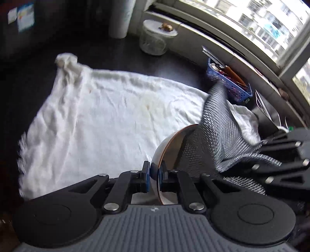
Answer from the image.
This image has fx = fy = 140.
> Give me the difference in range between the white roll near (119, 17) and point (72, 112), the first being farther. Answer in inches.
4.8 inches
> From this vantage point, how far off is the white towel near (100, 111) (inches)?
9.7 inches
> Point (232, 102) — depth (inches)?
15.4 inches
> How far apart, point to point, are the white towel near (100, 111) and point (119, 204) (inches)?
8.4 inches
